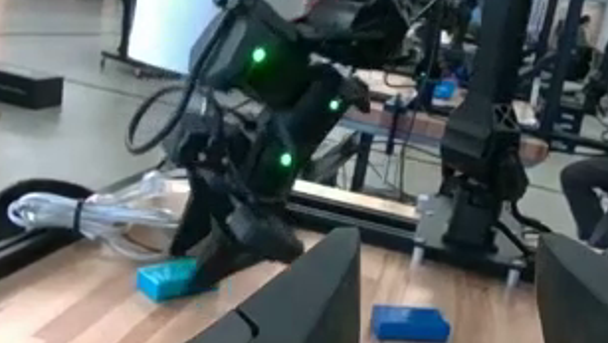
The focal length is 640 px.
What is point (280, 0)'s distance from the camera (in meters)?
0.598

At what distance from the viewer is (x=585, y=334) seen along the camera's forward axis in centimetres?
8.1

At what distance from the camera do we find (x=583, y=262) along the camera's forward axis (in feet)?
0.284

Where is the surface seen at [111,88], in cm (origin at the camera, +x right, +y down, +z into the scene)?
(-142.2, -63.0, 505.0)

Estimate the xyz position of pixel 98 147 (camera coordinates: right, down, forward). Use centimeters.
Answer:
(-117.2, -14.0, 389.9)

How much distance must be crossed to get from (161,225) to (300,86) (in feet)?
0.682

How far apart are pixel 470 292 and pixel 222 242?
0.255m

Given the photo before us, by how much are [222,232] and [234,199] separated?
1.15 inches

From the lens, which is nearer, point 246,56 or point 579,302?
point 579,302

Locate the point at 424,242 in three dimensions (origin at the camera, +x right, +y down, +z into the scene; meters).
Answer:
(0.135, 0.079, 0.702)

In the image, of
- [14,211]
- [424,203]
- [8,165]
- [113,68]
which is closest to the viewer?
[14,211]

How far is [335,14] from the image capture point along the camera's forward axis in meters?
0.526

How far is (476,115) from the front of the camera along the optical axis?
673 mm

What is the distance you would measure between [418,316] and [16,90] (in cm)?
422.7

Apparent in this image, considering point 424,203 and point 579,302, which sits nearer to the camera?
point 579,302

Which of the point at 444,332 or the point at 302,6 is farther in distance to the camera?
the point at 302,6

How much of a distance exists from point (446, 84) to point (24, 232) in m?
1.355

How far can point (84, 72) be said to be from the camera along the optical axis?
17.031ft

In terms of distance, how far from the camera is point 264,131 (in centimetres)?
52.6

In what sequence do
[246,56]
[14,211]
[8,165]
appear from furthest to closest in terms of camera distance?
1. [8,165]
2. [14,211]
3. [246,56]

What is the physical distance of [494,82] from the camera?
65.9 cm

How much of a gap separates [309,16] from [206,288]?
249 millimetres

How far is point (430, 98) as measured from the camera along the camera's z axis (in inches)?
64.73
